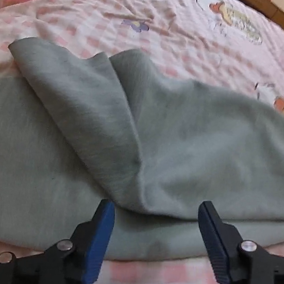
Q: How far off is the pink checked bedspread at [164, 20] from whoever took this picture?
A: 40 centimeters.
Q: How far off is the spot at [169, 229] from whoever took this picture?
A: 15 centimeters.
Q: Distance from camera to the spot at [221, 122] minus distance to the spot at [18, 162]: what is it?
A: 9 centimeters.
